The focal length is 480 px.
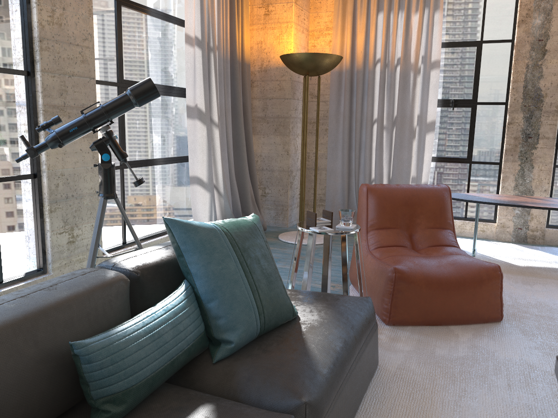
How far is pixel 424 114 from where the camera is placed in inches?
200

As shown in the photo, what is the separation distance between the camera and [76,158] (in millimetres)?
3242

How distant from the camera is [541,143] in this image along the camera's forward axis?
4874mm

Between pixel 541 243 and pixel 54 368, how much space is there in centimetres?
500

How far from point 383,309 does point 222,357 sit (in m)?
1.50

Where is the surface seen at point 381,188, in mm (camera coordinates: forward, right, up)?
(3419, 723, 148)

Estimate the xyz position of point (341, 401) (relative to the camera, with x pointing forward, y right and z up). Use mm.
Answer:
(1720, 222, -688)

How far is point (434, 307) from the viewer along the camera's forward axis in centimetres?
283

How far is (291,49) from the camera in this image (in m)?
5.22

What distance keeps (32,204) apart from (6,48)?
3.06ft

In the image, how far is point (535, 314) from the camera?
3.07 m

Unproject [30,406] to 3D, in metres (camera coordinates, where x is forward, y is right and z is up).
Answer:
(1.18, -0.60, -0.48)

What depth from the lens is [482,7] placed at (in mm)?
4972

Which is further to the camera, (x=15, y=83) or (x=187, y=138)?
(x=187, y=138)

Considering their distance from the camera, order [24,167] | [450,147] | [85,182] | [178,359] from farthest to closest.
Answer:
[450,147] → [85,182] → [24,167] → [178,359]

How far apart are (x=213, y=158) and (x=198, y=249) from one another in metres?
2.93

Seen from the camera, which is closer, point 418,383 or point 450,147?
point 418,383

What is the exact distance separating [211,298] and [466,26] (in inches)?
182

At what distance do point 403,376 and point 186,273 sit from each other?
4.00 ft

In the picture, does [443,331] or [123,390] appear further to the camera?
[443,331]

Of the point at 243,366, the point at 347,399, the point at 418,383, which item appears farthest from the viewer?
the point at 418,383

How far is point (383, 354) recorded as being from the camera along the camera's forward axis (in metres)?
2.49

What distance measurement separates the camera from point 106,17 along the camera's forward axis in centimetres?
348
